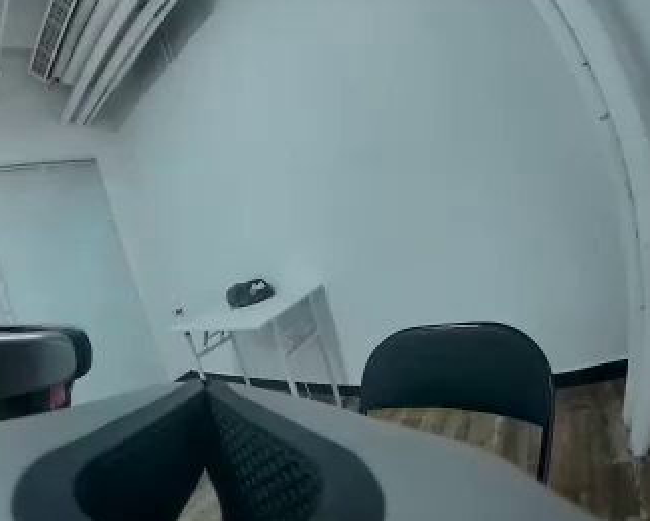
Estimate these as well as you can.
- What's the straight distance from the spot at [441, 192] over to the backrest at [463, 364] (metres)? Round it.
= 1.0
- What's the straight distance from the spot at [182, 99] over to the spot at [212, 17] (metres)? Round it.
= 0.7
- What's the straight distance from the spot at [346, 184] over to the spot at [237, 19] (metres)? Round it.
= 1.3
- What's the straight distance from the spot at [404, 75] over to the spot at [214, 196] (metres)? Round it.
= 1.5
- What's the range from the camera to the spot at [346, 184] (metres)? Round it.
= 1.7
